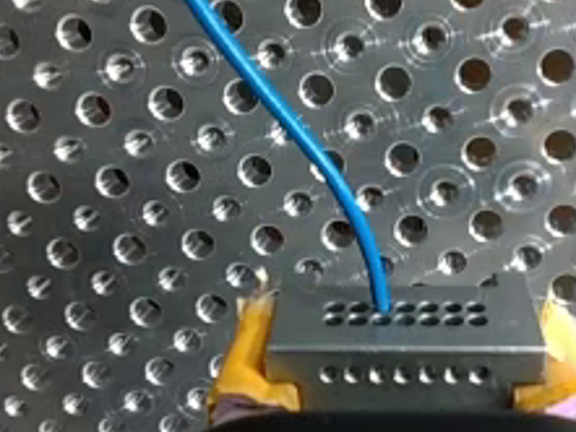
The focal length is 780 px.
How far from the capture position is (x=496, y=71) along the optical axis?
0.188 m

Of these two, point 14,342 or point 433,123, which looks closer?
point 433,123

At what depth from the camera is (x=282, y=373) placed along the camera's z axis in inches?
4.94

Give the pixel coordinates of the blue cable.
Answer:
[269,100]

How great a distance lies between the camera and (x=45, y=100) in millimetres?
218

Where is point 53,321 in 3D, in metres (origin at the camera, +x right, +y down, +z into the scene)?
(-0.068, 0.031, 0.244)

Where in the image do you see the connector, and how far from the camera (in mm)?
[413,360], 121 mm

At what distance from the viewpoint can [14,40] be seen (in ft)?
0.722

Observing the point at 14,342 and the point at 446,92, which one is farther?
the point at 14,342

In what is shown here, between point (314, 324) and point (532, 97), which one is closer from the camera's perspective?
point (314, 324)

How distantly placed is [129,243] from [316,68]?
77mm

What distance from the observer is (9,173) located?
0.229 metres

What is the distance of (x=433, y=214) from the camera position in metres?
0.204

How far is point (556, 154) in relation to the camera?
7.64 inches

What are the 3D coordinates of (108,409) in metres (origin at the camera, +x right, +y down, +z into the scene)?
(-0.055, 0.060, 0.252)

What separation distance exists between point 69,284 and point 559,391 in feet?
0.526

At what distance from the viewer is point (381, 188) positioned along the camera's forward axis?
8.09 inches

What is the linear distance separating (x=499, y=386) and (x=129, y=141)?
13.2 centimetres

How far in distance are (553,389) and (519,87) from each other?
9.3cm
